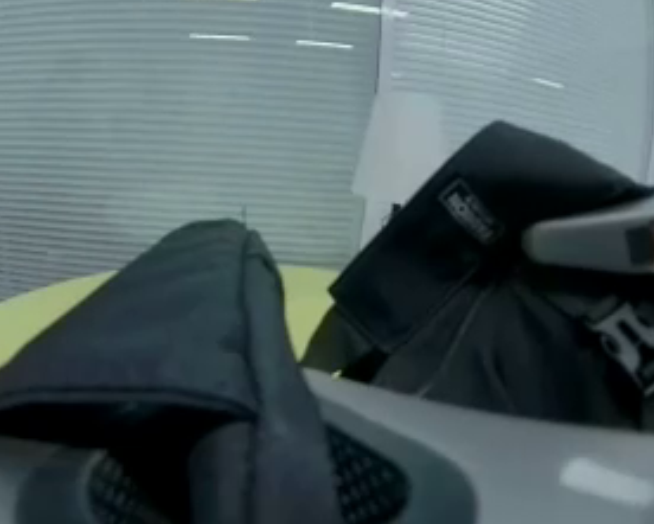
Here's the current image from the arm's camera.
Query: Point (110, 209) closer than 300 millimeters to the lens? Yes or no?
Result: no
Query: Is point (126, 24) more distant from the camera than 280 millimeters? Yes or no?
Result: yes
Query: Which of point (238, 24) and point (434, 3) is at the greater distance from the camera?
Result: point (434, 3)
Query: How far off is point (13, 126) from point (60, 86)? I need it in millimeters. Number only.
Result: 157
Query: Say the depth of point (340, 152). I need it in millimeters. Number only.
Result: 801
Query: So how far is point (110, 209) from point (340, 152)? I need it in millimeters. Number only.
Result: 549
